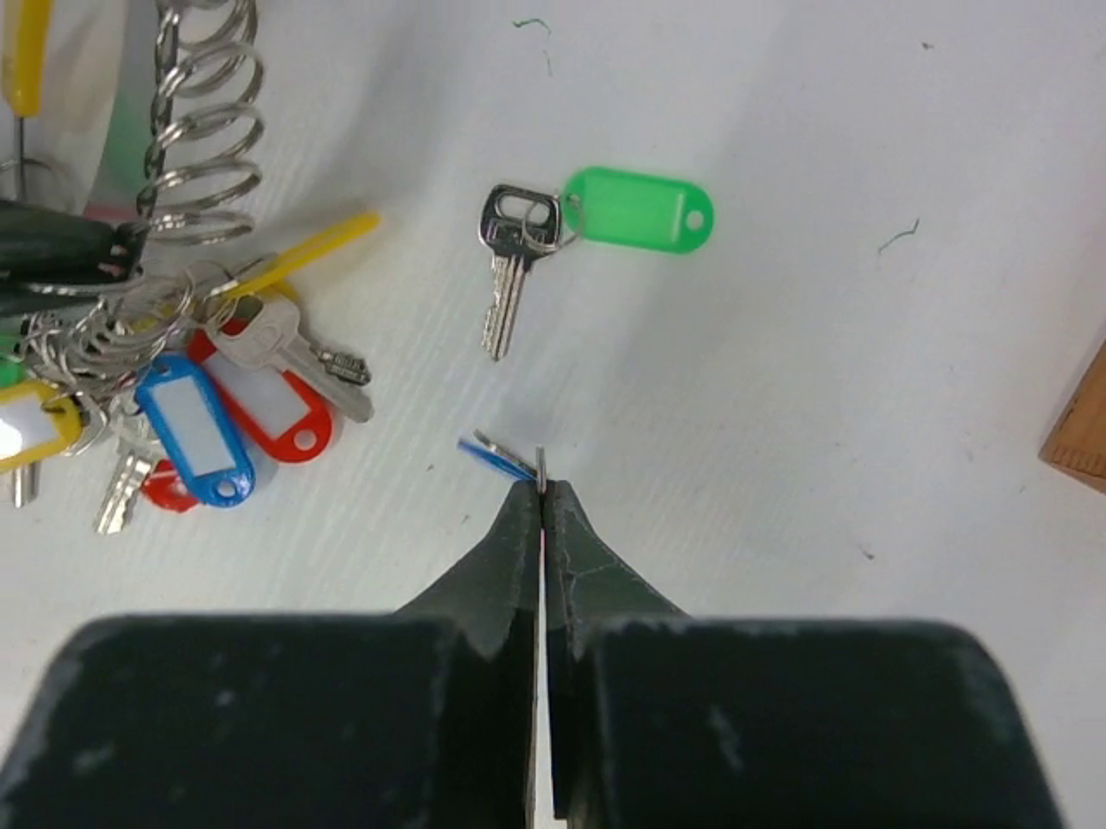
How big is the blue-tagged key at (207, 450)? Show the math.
Physical size ≈ 4.7 cm
Endpoints: (156, 360), (238, 504)
Apparent size = √((238 - 156)² + (504 - 360)²) = 166 px
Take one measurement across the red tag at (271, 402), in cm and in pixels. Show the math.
Physical size ≈ 4.8 cm
Endpoints: (200, 331), (320, 451)
Apparent size = √((320 - 200)² + (451 - 331)²) = 170 px
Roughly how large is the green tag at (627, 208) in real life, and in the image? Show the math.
Physical size ≈ 4.8 cm
Endpoints: (561, 197), (713, 223)
Apparent size = √((713 - 561)² + (223 - 197)²) = 154 px
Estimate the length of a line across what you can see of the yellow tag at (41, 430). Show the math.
Physical size ≈ 2.3 cm
Endpoints: (41, 382), (41, 460)
Apparent size = 460 - 382 = 78 px
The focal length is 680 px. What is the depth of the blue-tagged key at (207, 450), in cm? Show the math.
Depth = focal length × physical size / apparent size = 680 × 4.7 / 166 = 19.3 cm
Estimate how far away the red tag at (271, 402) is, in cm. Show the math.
Depth = focal length × physical size / apparent size = 680 × 4.8 / 170 = 19.2 cm
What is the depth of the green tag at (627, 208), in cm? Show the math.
Depth = focal length × physical size / apparent size = 680 × 4.8 / 154 = 21.2 cm
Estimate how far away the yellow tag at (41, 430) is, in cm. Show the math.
Depth = focal length × physical size / apparent size = 680 × 2.3 / 78 = 20.1 cm
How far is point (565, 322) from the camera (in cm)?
21.3
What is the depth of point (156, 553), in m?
0.210
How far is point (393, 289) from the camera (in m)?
0.204
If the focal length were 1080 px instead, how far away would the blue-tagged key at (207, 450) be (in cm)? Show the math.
Depth = focal length × physical size / apparent size = 1080 × 4.7 / 166 = 30.6 cm
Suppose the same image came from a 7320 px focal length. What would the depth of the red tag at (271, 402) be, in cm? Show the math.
Depth = focal length × physical size / apparent size = 7320 × 4.8 / 170 = 206.7 cm
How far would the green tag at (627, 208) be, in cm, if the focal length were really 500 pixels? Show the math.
Depth = focal length × physical size / apparent size = 500 × 4.8 / 154 = 15.6 cm
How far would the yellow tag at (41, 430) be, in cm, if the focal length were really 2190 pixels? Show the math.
Depth = focal length × physical size / apparent size = 2190 × 2.3 / 78 = 64.6 cm
